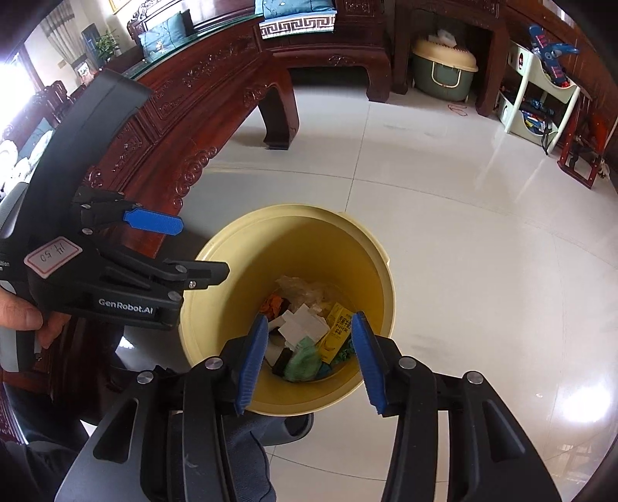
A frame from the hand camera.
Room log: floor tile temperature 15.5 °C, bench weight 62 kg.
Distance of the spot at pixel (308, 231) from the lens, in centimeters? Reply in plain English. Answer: About 36.4 cm.
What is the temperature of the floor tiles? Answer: The floor tiles are at 15.5 °C.
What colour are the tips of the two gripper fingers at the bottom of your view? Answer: The gripper fingertips are blue.
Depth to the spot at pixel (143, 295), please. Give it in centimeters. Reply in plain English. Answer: 8.9 cm from the camera.
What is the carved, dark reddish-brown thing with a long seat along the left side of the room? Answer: A wooden bench
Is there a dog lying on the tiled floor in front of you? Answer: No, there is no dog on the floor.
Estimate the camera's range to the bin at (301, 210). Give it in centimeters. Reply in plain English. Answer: Somewhere near 33.3 cm.
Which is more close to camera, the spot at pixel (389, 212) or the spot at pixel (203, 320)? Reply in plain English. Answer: Should be the spot at pixel (203, 320).
